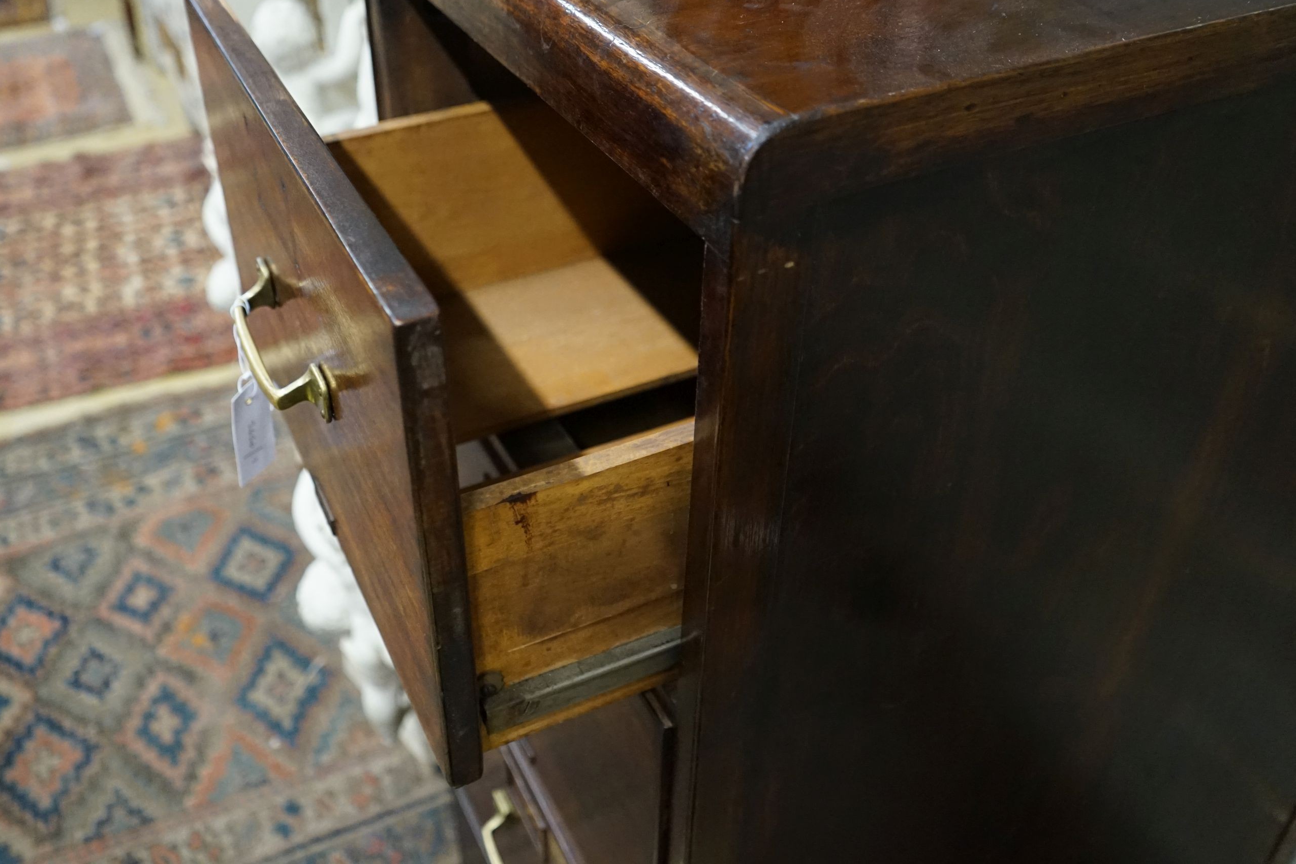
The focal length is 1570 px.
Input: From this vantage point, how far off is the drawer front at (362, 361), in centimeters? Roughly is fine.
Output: Estimated at 67 centimeters.
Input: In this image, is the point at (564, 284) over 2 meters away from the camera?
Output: No.
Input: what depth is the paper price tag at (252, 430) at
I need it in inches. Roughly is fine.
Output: Its depth is about 36 inches.
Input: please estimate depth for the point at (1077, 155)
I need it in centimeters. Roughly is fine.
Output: Estimated at 66 centimeters.
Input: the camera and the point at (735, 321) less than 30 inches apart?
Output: Yes.
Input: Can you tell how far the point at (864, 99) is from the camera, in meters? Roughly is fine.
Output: 0.61 meters from the camera.
